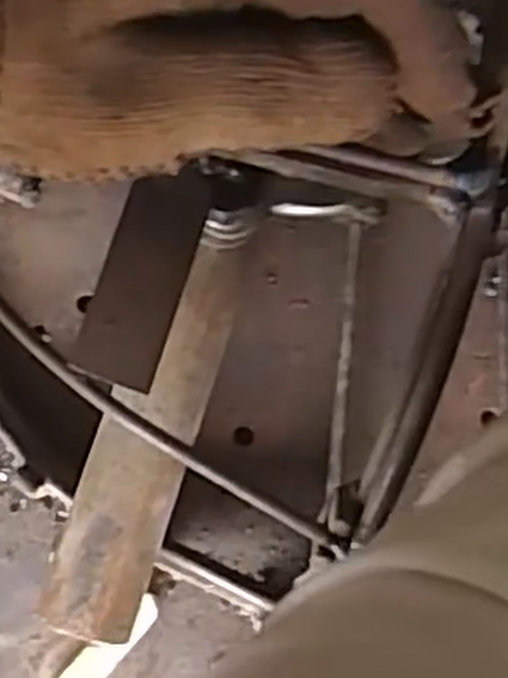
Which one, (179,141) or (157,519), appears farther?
(157,519)

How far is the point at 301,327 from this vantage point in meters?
0.369

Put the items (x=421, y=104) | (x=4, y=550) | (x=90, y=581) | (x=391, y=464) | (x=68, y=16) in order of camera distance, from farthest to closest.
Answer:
1. (x=4, y=550)
2. (x=90, y=581)
3. (x=391, y=464)
4. (x=421, y=104)
5. (x=68, y=16)

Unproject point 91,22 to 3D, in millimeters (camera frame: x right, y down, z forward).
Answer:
(-37, -73, 209)

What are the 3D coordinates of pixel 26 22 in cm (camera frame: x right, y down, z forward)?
(-5.3, -7.4, 21.2)

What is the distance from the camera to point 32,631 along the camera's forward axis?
344 mm

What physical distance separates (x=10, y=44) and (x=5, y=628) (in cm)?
21.8

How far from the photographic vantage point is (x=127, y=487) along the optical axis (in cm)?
30.8

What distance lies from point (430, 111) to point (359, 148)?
2.6 centimetres

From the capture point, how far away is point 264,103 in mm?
212

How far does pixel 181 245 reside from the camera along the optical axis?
0.885 feet

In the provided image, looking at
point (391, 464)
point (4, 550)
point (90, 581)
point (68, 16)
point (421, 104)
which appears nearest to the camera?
point (68, 16)

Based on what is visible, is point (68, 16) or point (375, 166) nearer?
point (68, 16)

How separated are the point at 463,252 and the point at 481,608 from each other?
0.305 ft

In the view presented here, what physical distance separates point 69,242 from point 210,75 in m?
0.174

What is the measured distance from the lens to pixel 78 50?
21.0cm

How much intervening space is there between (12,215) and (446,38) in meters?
0.205

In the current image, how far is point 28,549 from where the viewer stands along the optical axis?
348mm

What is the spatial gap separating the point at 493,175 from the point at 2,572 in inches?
8.82

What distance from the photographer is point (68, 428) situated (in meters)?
0.353

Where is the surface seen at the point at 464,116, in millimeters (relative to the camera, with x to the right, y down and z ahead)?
(54, -57, 234)

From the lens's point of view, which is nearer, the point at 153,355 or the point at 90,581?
the point at 153,355

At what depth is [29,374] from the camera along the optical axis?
1.169 feet
